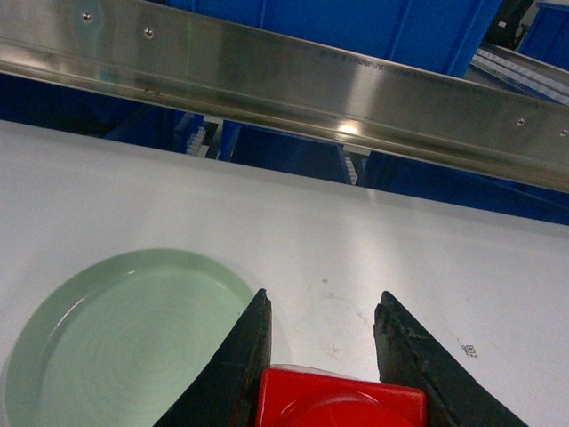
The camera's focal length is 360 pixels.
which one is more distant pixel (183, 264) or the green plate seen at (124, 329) Pixel (183, 264)
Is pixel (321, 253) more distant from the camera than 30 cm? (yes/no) Yes
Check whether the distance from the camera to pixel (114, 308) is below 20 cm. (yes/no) No
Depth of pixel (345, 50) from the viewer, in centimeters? 35.5 cm
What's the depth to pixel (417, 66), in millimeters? 368 mm
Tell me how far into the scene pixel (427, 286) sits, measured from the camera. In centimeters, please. 39.9 cm
